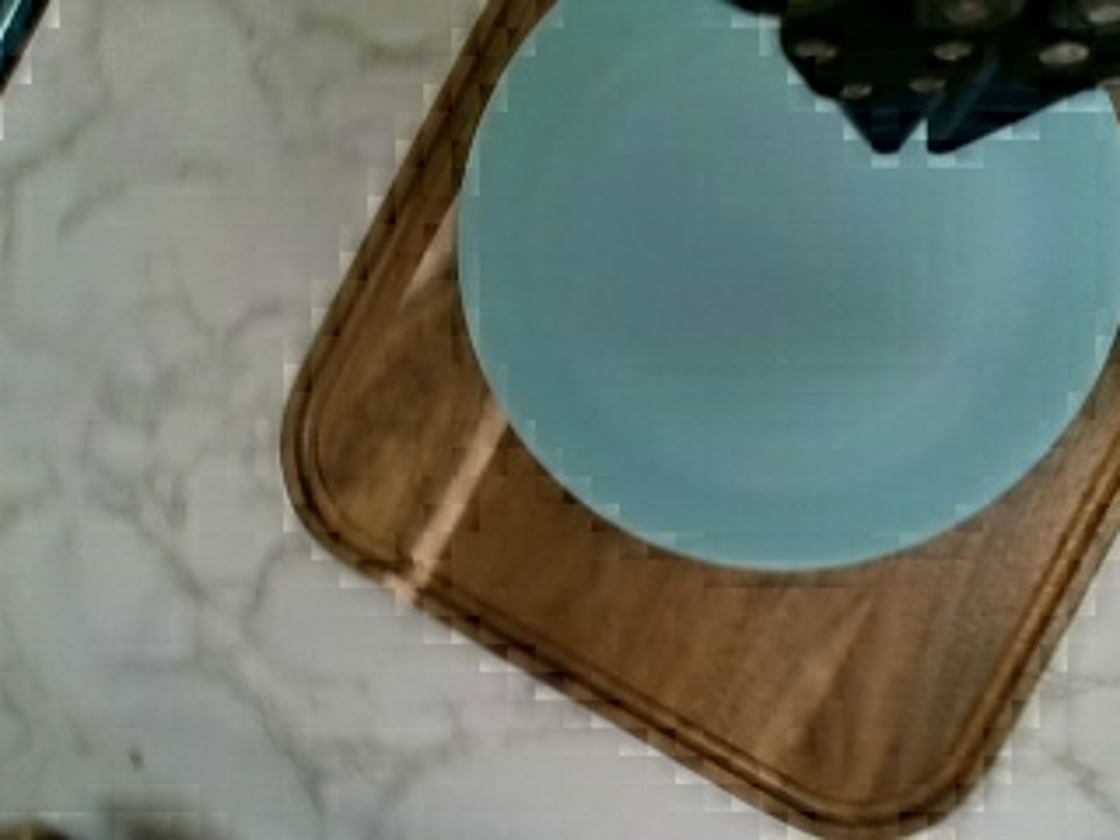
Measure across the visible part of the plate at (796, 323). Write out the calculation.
Physical size ≈ 24.9 cm
Edge pixels: (458, 219), (1097, 375)
Size in pixels = √((1097 − 458)² + (375 − 219)²) = 658 px
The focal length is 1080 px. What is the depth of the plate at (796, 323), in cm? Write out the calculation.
Distance = focal length × physical size ÷ size in pixels = 1080 × 24.9 ÷ 658 = 40.9 cm
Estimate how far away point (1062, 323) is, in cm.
39.6
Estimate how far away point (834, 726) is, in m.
0.42
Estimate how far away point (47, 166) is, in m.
0.50
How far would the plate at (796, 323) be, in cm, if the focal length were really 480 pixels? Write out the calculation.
Distance = focal length × physical size ÷ size in pixels = 480 × 24.9 ÷ 658 = 18.2 cm
